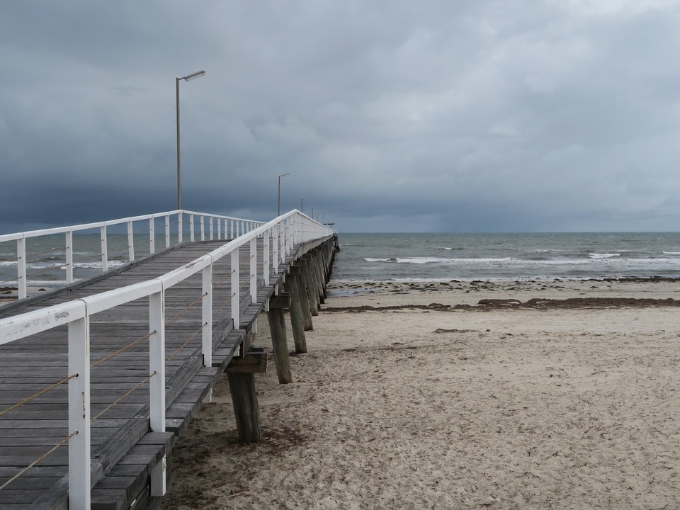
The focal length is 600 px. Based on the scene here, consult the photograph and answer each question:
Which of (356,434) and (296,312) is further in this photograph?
(296,312)

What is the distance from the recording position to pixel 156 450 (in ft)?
9.84

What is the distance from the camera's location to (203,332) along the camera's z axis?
15.0ft

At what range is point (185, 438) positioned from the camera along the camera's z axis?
20.6 ft

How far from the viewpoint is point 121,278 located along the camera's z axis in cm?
967

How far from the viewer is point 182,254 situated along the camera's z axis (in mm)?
13594

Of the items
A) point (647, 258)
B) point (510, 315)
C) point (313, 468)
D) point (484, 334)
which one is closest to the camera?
point (313, 468)

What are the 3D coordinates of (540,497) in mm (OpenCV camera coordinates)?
(1620, 1957, 4820)

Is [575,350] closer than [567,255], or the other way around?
[575,350]

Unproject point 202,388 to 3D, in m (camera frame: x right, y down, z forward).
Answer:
(-0.92, 0.89, 3.98)

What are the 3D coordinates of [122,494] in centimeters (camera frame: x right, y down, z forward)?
(-92, 102, 254)

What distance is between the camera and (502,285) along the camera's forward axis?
92.7 ft

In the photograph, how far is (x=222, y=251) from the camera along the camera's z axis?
5090mm

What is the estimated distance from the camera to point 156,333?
10.1 ft

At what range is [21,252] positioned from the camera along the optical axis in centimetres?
758

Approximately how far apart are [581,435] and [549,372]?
2524 millimetres

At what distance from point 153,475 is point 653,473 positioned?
169 inches

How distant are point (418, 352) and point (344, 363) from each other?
140cm

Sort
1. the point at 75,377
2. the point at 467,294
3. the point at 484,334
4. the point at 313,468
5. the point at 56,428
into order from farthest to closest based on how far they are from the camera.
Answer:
the point at 467,294
the point at 484,334
the point at 313,468
the point at 56,428
the point at 75,377

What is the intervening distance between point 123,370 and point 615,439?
4.65 m

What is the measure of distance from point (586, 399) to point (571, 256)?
5102 centimetres

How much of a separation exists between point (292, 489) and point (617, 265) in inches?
1680
